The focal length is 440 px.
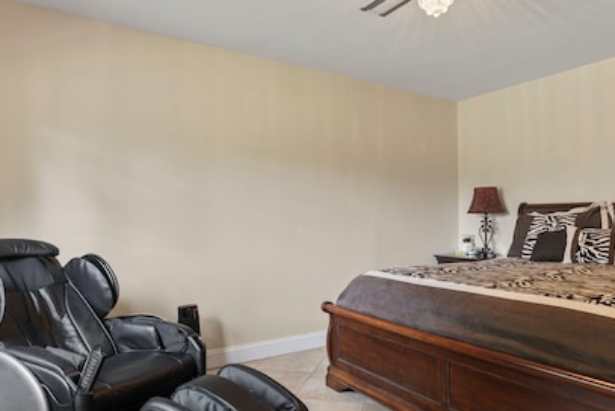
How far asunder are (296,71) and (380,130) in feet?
3.22

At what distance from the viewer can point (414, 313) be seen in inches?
85.6

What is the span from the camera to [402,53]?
3.38 metres

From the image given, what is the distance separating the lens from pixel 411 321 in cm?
218

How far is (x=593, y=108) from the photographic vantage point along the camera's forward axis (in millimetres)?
3417

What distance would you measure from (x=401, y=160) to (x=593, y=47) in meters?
1.87

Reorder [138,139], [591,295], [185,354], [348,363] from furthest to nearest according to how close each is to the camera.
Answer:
1. [138,139]
2. [348,363]
3. [185,354]
4. [591,295]

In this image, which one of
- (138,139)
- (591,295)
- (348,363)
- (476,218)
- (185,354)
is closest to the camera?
(591,295)

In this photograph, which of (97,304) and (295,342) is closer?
(97,304)

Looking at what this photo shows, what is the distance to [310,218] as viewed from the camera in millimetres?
3769

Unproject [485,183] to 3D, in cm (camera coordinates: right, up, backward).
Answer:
(187, 23, -436)

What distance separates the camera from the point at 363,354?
253cm

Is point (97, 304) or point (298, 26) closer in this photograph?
point (97, 304)

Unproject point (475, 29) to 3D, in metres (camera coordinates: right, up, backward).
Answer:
(1.16, 1.20, -2.89)

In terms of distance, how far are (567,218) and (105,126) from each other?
11.2ft

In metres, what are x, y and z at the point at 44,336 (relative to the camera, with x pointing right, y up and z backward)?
(-1.24, -0.63, -2.24)

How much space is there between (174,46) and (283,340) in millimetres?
2388

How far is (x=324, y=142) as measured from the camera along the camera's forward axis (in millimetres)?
3859

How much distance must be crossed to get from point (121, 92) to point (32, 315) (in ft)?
5.06

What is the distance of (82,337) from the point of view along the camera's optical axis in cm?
227

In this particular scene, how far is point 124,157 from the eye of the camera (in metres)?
3.09

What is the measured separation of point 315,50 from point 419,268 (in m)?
1.83
